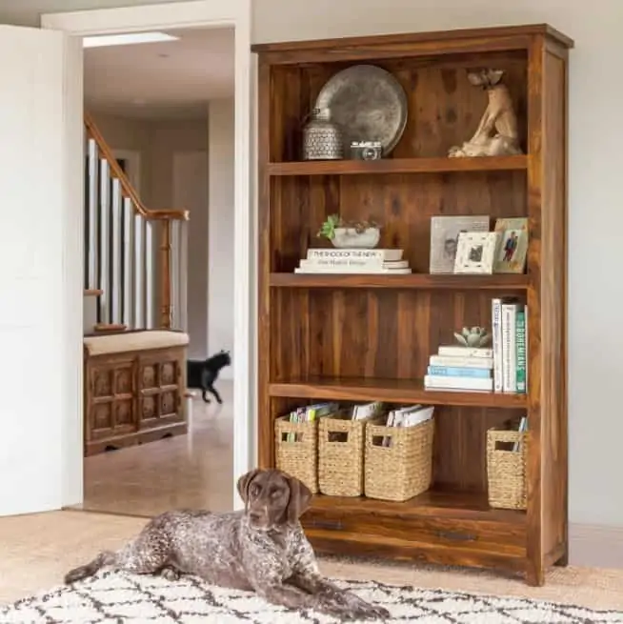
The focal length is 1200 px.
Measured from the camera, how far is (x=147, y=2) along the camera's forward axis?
5207 mm

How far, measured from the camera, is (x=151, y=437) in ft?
24.8

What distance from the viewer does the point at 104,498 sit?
5.71m

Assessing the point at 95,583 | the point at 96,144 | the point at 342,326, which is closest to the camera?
the point at 95,583

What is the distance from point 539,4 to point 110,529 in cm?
271

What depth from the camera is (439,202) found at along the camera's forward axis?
15.3 feet

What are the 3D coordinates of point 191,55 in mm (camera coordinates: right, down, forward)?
(-839, -1798, 8438)

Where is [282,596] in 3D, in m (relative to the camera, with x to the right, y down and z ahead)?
(-0.09, 0.89, 3.77)

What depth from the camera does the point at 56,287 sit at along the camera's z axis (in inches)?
211

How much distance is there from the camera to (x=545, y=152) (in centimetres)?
414

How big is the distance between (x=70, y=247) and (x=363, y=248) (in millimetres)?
1561

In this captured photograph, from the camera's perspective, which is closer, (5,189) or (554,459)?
(554,459)

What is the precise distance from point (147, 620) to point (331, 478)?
42.9 inches

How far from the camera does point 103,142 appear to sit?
7703mm

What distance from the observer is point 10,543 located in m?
4.73

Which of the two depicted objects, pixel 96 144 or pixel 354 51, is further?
pixel 96 144

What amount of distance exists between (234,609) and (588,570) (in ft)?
4.55

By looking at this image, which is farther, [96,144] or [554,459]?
[96,144]

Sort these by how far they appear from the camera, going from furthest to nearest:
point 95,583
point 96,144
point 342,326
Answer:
point 96,144
point 342,326
point 95,583

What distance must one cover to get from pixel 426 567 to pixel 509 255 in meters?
1.18

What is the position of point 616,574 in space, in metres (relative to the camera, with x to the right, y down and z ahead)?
(1.09, 0.94, 4.29)

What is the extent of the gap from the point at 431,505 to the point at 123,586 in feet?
3.73

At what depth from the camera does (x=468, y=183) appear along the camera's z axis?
15.1ft
